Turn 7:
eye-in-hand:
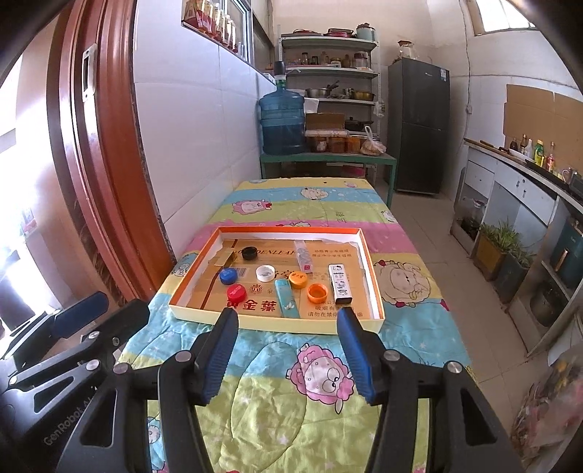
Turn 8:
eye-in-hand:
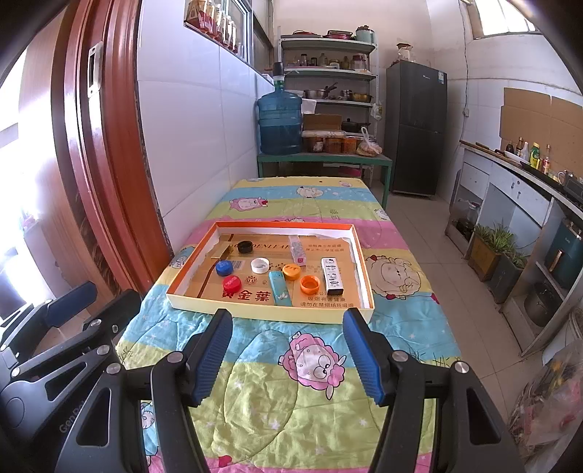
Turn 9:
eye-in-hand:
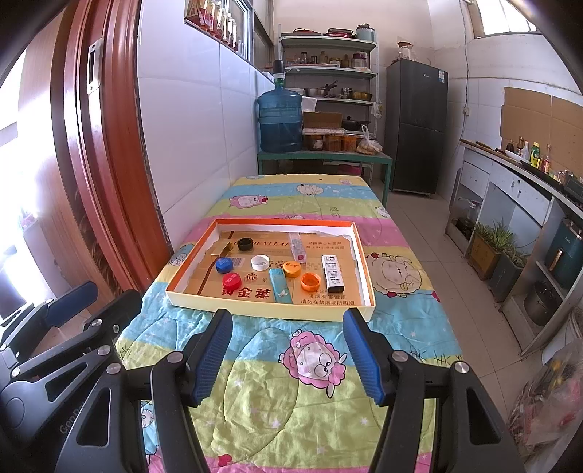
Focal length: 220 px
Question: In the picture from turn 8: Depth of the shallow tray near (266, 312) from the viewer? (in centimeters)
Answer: Close to 28.8 cm.

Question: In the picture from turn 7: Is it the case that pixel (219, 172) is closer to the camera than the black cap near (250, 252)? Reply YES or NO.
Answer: NO.

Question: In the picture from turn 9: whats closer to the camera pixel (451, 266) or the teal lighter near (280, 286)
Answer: That's the teal lighter near (280, 286).

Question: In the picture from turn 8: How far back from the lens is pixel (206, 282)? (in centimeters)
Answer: Roughly 36.1 cm.

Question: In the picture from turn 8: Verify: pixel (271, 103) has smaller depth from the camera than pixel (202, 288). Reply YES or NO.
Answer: NO.

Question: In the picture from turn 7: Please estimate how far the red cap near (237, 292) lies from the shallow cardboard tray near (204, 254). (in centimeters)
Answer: Approximately 12.3 cm.

